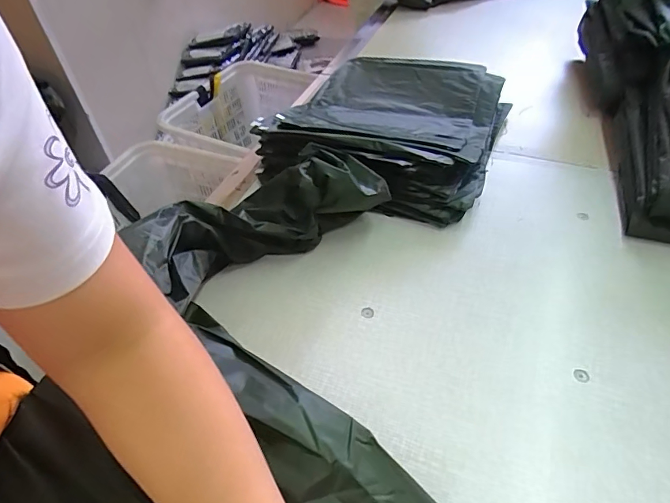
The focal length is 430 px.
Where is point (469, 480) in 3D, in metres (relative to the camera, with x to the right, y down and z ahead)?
(0.113, 0.193, 0.366)

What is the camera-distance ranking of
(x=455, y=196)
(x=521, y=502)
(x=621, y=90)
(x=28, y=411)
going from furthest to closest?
(x=621, y=90) > (x=455, y=196) > (x=28, y=411) > (x=521, y=502)

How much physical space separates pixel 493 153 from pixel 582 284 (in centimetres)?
26.0

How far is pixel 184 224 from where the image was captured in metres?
0.451

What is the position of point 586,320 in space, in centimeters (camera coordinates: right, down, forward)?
(27.4, 7.5, 47.3)

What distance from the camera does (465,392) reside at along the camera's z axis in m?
0.419

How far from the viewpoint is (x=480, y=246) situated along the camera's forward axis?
55.7 cm

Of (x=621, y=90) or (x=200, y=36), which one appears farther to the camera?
(x=200, y=36)

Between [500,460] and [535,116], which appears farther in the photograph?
[535,116]

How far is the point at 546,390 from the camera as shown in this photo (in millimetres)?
418

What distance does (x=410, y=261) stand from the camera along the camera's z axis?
0.541 metres

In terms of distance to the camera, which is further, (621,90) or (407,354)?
(621,90)

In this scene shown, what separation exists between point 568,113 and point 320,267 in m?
0.557

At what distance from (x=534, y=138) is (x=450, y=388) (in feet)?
1.664

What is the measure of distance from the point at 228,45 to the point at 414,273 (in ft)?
6.235

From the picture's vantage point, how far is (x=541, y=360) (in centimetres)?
43.9

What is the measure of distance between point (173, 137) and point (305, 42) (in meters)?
1.311

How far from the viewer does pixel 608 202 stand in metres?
0.588

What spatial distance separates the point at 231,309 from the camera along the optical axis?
497 millimetres

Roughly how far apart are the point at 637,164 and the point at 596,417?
1.223ft

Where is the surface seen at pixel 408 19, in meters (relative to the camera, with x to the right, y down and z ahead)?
(0.180, -0.568, 1.062)

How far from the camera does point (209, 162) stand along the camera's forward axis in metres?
1.458

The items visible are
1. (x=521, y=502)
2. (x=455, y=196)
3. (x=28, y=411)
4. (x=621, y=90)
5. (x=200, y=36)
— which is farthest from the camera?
(x=200, y=36)
